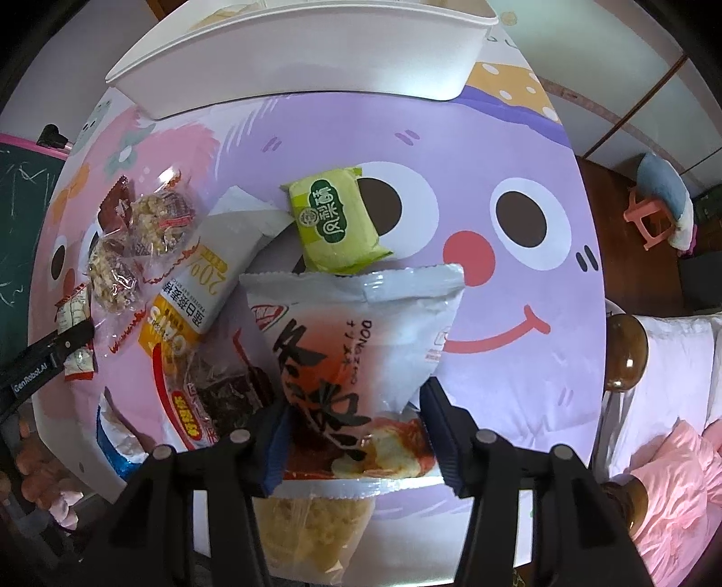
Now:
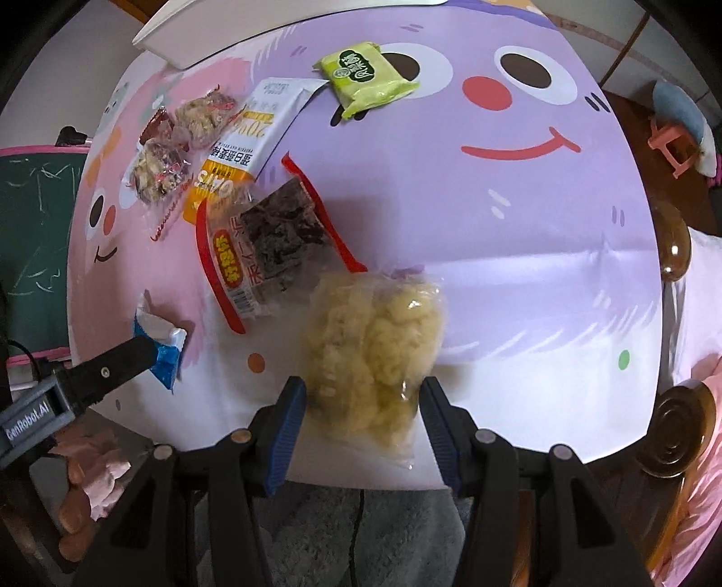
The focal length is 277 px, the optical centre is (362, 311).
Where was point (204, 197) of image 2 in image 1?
[158, 341]
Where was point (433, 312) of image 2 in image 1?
[364, 501]
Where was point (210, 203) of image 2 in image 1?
[164, 353]
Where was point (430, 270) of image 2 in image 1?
hidden
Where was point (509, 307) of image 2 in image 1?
[433, 486]
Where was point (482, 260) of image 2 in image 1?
hidden
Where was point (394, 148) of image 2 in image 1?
hidden
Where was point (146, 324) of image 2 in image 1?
[112, 436]
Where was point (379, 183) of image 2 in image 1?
hidden
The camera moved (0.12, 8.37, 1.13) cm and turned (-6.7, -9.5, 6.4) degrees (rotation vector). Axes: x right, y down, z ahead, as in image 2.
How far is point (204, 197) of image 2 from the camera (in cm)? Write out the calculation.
Same point in image 1: (158, 341)
Lens distortion: too large to triangulate
Estimated depth ≈ 13.9 cm
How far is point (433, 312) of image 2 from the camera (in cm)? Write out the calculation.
Same point in image 1: (364, 501)
Lens distortion: too large to triangulate
Estimated depth ≈ 11.9 cm
